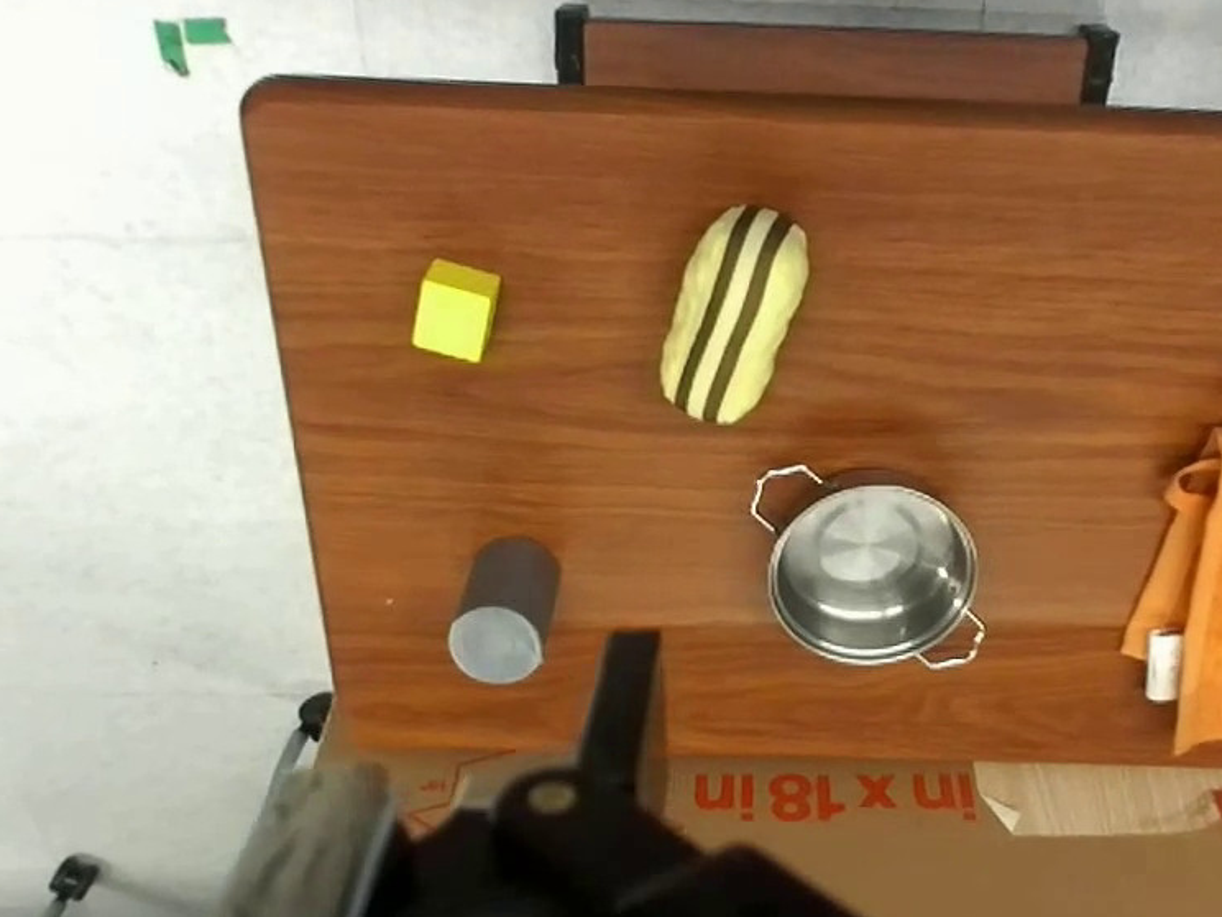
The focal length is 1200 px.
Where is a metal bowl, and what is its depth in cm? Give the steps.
Position in the image: (877, 548)
Edge pixels: (769, 569), (976, 573)
Span in the image = √((976 - 769)² + (573 - 569)²) = 207 px
Physical span ≈ 10.0 cm
Distance from the camera = focal length × physical span / span in the image = 1200 × 10.0 / 207 = 58.0 cm
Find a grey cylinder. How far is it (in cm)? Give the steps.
Position in the image: (511, 589)
Edge pixels: (486, 683), (521, 537)
Span in the image = √((521 - 486)² + (683 - 537)²) = 150 px
Physical span ≈ 7.3 cm
Distance from the camera = focal length × physical span / span in the image = 1200 × 7.3 / 150 = 58.4 cm
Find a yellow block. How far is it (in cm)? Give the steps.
Position in the image: (454, 317)
Edge pixels: (444, 354), (466, 266)
Span in the image = √((466 - 444)² + (354 - 266)²) = 91 px
Physical span ≈ 3.9 cm
Distance from the camera = focal length × physical span / span in the image = 1200 × 3.9 / 91 = 51.4 cm
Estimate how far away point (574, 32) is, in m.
1.098
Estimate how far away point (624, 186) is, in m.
0.510
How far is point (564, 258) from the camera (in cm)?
52.6
